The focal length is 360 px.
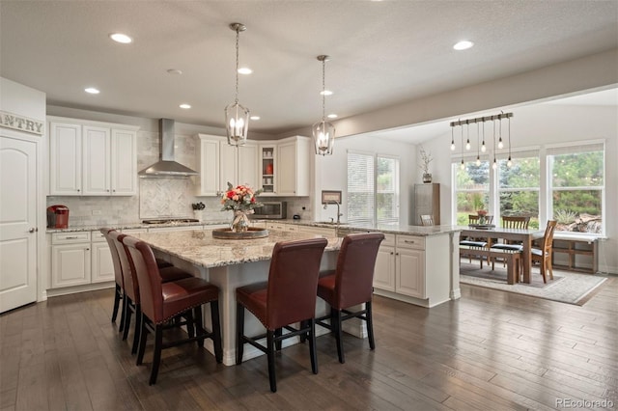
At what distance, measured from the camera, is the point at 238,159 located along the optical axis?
6668mm

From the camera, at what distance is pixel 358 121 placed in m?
5.82

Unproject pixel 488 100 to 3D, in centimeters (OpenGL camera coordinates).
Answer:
(209, 122, -416)

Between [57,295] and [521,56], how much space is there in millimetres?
6193

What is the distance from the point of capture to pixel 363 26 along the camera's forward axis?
284 centimetres

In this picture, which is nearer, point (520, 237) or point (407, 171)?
point (520, 237)

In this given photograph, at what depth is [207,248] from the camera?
297 cm

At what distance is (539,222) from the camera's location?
7.08 m

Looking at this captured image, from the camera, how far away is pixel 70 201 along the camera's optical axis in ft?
17.6

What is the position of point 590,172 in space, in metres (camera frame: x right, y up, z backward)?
(5.08, 0.60, -6.45)

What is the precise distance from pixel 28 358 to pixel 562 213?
8206mm

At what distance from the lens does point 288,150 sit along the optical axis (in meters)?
6.68

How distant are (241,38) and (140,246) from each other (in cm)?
190

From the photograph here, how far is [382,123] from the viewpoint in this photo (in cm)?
542

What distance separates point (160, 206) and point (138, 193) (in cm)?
42

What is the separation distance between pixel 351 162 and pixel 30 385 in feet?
19.6

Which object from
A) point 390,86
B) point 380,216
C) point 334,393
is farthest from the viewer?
point 380,216

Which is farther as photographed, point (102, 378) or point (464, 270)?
point (464, 270)

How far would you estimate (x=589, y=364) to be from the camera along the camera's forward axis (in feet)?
9.07

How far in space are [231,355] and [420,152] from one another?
24.7 ft

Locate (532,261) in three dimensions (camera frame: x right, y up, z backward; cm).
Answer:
(411, -104, -656)

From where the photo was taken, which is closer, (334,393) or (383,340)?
(334,393)

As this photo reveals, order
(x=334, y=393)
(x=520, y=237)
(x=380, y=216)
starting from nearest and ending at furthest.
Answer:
1. (x=334, y=393)
2. (x=520, y=237)
3. (x=380, y=216)
